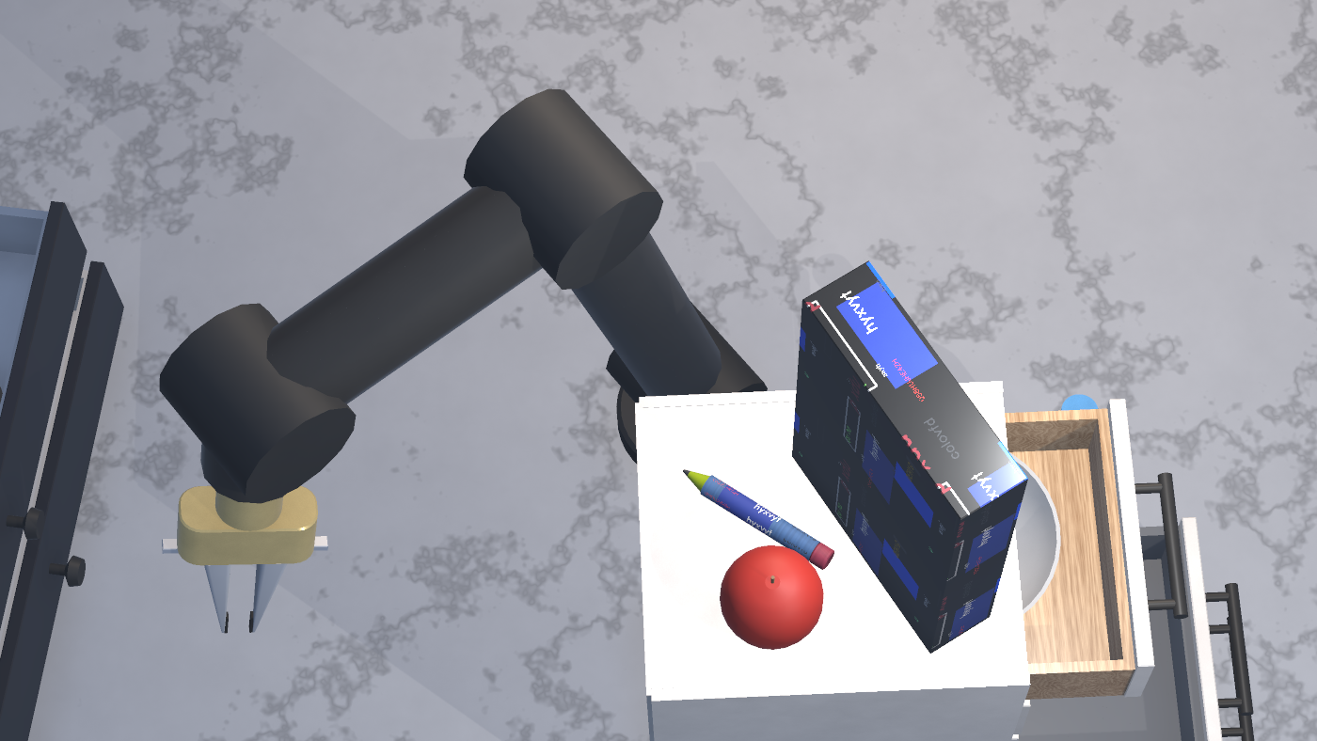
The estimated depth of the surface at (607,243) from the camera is 208 centimetres.
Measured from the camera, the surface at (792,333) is 272 centimetres away.
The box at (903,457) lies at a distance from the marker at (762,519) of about 26 centimetres.
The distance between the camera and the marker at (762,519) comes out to 214 centimetres.
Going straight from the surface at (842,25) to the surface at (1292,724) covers 80 centimetres.
